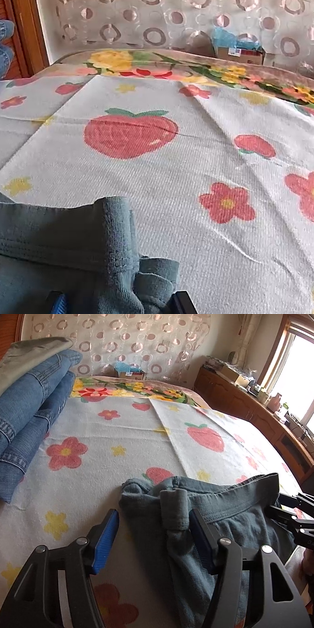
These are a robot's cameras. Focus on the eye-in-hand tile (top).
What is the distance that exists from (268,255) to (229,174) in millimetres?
69

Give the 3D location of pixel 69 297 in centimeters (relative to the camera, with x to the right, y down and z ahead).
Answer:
(-3.7, 5.9, 10.7)

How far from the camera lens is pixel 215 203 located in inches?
6.86

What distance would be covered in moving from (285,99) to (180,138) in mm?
921

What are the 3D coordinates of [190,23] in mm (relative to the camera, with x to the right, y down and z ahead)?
(253, -935, 1823)

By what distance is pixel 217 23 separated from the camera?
5.864 ft

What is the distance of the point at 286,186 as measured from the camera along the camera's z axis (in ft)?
0.622

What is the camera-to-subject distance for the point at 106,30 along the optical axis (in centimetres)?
197.4

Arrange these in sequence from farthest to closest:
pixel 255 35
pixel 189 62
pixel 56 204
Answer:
pixel 255 35, pixel 189 62, pixel 56 204

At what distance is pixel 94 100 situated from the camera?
0.975ft

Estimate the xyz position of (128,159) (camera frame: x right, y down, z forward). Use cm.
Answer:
(-2.1, 0.2, 21.0)

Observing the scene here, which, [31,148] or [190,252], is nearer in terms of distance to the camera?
[190,252]

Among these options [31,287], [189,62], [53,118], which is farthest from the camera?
[189,62]

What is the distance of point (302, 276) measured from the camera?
13.1 cm

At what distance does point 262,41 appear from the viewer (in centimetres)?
176.2

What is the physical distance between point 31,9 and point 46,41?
1.074ft

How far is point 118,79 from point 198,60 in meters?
1.031

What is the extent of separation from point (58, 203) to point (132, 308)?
96 millimetres

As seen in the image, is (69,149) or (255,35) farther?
(255,35)

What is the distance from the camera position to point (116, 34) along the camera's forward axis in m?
1.986

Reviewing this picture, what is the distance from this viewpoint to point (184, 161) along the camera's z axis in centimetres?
20.9

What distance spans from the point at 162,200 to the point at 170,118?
0.106m

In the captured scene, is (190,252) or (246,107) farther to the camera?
(246,107)
